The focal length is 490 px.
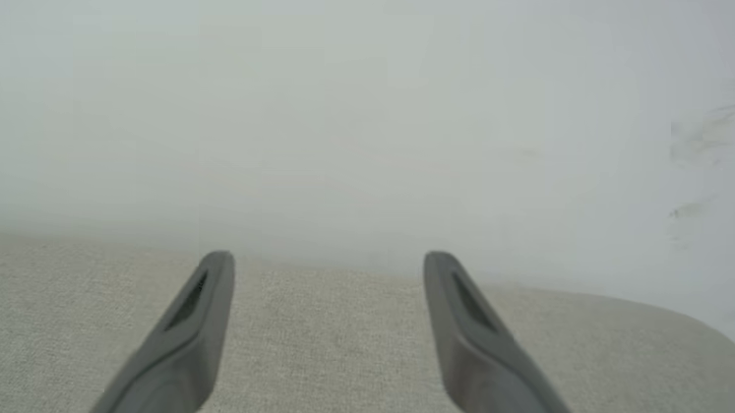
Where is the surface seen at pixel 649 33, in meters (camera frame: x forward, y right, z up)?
(0.501, 0.272, 0.167)

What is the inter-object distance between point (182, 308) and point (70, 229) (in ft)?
2.167

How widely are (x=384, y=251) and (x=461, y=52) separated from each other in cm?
25.3

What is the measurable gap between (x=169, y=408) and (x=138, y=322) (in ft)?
1.062

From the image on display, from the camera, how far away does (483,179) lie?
1.894ft

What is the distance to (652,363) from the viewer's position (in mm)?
381

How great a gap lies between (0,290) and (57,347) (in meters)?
0.104

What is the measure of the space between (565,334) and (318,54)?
35.8cm

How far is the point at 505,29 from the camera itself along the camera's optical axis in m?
0.504

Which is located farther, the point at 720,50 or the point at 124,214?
the point at 124,214

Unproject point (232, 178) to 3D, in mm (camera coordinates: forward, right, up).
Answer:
(587, -166, 35)

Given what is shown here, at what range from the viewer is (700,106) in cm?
53.1

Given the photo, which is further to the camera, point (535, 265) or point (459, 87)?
point (535, 265)

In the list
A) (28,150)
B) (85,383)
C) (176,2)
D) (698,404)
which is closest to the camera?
(85,383)

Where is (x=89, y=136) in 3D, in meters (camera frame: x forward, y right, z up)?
(0.568, -0.341, 0.087)

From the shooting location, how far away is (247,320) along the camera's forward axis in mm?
370

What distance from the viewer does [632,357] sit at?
1.259 ft

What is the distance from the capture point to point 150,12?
1.647ft

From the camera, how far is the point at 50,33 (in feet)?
1.687

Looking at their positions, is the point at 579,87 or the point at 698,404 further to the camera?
the point at 579,87

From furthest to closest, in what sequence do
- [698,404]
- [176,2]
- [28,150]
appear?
[28,150]
[176,2]
[698,404]

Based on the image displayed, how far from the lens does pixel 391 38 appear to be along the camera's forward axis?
1.674 feet

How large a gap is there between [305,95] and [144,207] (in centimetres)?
26.5
